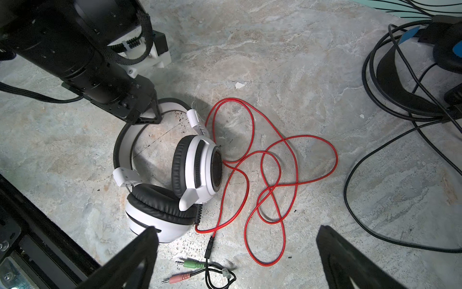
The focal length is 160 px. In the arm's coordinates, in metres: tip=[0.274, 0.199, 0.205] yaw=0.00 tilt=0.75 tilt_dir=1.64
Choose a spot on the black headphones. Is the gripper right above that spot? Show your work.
Black headphones: at (157, 207)
Spot straight below the gripper: (242, 205)
Offset right in the picture ≈ -0.106 m
Offset up in the picture ≈ 0.005 m
Picture right, in the arm's axes = (cos(yaw), sin(yaw)) = (cos(0.00), sin(0.00)) = (1.000, 0.000)
Picture up, in the arm's axes = (-sin(yaw), cos(yaw)) = (0.000, 1.000)
Move = offset right · picture right + offset up · picture up = -0.106 · (1.000, 0.000) + 0.005 · (0.000, 1.000) = (-0.106, 0.005) m
New position = tip + move = (0.274, 0.199) + (-0.106, 0.005) = (0.168, 0.204) m
Length of the move = √((-0.106)² + 0.005²) = 0.106 m
Lined up (within 0.02 m)? 0.106 ≥ 0.02, so no
